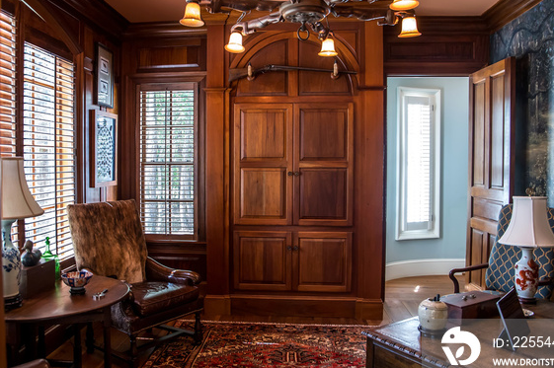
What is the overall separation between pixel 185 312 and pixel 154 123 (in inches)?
82.2

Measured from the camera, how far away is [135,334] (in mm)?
3277

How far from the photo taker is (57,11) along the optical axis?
12.1ft

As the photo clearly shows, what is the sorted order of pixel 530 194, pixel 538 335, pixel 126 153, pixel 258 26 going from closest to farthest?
pixel 538 335, pixel 258 26, pixel 530 194, pixel 126 153

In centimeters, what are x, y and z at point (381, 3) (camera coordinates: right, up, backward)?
(87, 151, -420)

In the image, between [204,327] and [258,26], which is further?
[204,327]

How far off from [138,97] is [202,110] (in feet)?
2.20

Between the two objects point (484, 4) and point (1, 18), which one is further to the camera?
point (484, 4)

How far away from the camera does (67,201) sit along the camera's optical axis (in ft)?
12.7

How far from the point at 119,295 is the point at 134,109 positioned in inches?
103

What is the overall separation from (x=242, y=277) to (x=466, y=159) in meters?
3.53

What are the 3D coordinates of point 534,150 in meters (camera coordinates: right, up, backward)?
(2.06, 0.27, -4.01)

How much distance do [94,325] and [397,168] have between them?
4.00m

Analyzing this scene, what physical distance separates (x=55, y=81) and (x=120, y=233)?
125 cm

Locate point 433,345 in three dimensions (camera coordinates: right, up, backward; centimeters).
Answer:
(66, -68, -207)

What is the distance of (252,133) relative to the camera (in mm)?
4540

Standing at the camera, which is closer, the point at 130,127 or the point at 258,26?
the point at 258,26

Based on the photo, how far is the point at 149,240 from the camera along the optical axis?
16.2 feet

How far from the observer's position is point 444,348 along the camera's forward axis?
79.5 inches

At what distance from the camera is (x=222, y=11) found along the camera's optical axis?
2874 millimetres

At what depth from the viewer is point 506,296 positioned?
2.10 m

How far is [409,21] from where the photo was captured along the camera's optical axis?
2.69 meters

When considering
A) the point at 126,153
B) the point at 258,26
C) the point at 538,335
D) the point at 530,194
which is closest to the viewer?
the point at 538,335
